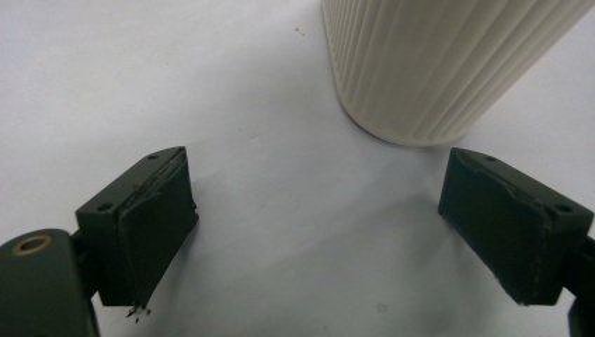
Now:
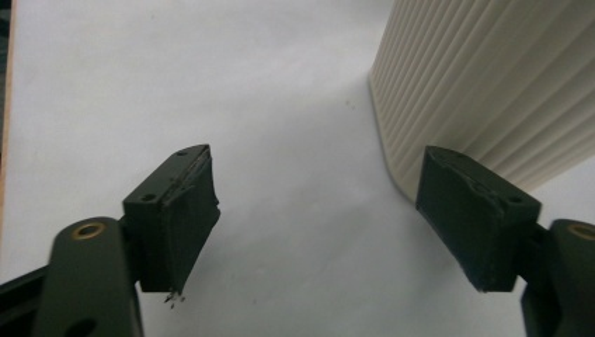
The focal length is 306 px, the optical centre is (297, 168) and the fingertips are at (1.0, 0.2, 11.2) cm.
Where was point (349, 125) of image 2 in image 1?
[297, 52]
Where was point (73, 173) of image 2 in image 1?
out of view
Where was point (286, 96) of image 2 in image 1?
[228, 26]
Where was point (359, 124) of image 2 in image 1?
[309, 51]
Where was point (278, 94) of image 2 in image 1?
[219, 25]
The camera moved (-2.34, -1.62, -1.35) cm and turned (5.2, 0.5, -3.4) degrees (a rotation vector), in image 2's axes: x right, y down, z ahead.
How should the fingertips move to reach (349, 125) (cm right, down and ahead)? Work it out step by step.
Same point in image 1: (297, 52)
Lens distortion: small
Corrected for the turn = (297, 52) rotated by (-5.2, -0.5, 3.4) degrees = (300, 83)
Shift in x = 300 - 349 = -49 px
Pixels from centre = 300 - 297 = 3 px
Depth = (focal length * move right - pixels from centre * move ahead) / shift = (306 * (-2.34) - 3 * (-1.35)) / (-49) = (-716.04 - (-4.05)) / (-49) = -711.99 / (-49) = 14.5 cm
Right of the camera = (x - centre x) * depth / focal length = (349 - 297) * 14.5 / 306 = 2.5 cm
Down from the camera = (y - centre y) * depth / focal length = (125 - 168) * 14.5 / 306 = -2.0 cm
Offset = (right, down, depth) - fingertips = (2.5, -2.0, 14.5) - (1.0, 0.2, 11.2) = (1.5, -2.2, 3.3) cm
Would closing now pinch that exact spot? no
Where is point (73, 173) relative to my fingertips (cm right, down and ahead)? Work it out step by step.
Same point in image 1: out of view, so can't triangulate
Estimated depth ~ 13.2 cm
Right of the camera = (x - centre x) * depth / focal length = (73 - 297) * 13.2 / 306 = -9.7 cm
Down from the camera = (y - centre y) * depth / focal length = (173 - 168) * 13.2 / 306 = 0.2 cm
Offset = (right, down, depth) - fingertips = (-9.7, 0.2, 13.2) - (1.0, 0.2, 11.2) = (-10.7, 0.0, 2.0) cm
Would closing now pinch that exact spot? no
